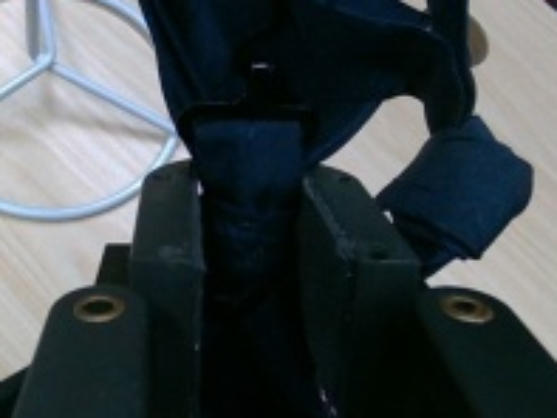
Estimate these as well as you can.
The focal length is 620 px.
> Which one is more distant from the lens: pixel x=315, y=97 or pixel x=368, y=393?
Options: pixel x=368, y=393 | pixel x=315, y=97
pixel x=315, y=97
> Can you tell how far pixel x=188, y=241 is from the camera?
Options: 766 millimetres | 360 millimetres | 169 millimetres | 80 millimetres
80 millimetres
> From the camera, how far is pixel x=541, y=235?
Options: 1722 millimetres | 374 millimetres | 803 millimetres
374 millimetres
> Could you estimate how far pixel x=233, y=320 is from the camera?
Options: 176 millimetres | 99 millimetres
99 millimetres
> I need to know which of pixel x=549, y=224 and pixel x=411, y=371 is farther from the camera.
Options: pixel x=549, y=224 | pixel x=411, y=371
pixel x=549, y=224
